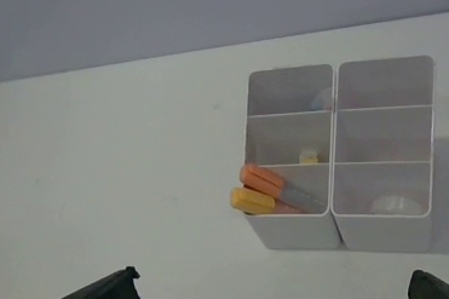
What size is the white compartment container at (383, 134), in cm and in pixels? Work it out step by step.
True size: about 19.3 cm
Opposite edges: (381, 251), (384, 60)
Size in the image = sqrt((384 - 381)^2 + (251 - 60)^2) = 191 px
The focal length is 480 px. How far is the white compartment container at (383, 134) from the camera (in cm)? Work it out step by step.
Depth = focal length * true size / size in the image = 480 * 19.3 / 191 = 48.5 cm
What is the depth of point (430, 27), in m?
0.677
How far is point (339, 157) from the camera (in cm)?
48.7
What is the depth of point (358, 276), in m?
0.497
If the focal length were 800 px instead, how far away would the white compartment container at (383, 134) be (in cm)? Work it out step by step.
Depth = focal length * true size / size in the image = 800 * 19.3 / 191 = 80.8 cm
